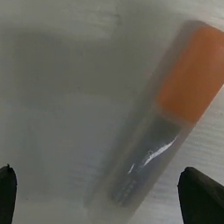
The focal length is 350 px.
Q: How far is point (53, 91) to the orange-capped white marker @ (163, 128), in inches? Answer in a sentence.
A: The Euclidean distance from point (53, 91) to the orange-capped white marker @ (163, 128) measures 2.3 in.
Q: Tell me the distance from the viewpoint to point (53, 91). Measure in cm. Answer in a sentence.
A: Seen from the camera, point (53, 91) lies at a depth of 17.9 cm.
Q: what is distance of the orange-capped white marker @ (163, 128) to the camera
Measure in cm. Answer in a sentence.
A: In this image, the depth of the orange-capped white marker @ (163, 128) is roughly 16.9 cm.
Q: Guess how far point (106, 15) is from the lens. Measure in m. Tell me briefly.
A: The camera is separated from point (106, 15) by 0.166 m.
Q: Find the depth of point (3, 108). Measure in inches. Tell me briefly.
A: The distance from the camera to point (3, 108) is 7.2 in.
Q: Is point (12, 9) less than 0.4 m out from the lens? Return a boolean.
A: True
